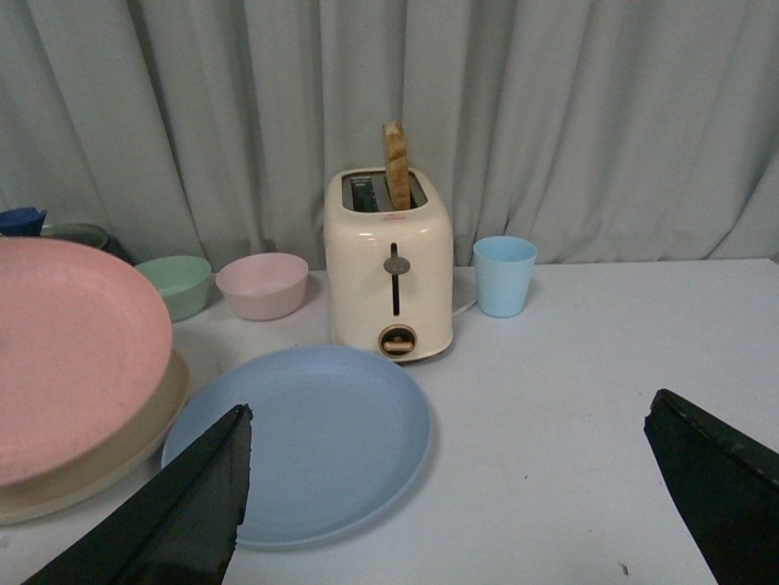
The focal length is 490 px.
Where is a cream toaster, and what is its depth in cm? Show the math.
Pixel: (391, 261)
Opposite edges: (326, 265), (452, 265)
Size in pixels = 452 − 326 = 126 px
Physical size ≈ 12.6 cm
Depth = focal length × physical size / size in pixels = 490 × 12.6 / 126 = 49.0 cm
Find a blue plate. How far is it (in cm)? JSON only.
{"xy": [342, 423], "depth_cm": 45.3}
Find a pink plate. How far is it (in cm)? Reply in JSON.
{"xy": [85, 323], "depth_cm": 41.8}
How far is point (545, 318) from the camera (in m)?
0.606
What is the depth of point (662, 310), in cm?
61.8
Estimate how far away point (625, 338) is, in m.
0.570
